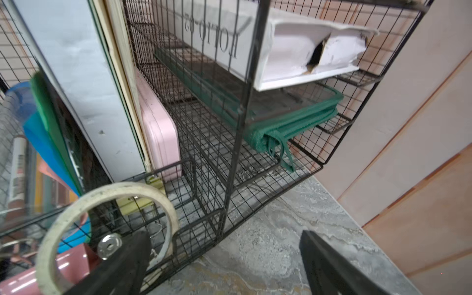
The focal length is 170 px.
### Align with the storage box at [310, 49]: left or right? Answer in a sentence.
That's right.

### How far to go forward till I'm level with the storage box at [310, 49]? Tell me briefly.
104 mm more.

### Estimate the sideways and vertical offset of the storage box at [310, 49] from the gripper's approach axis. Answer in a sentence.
The gripper should go 73 mm to the right and 93 mm up.

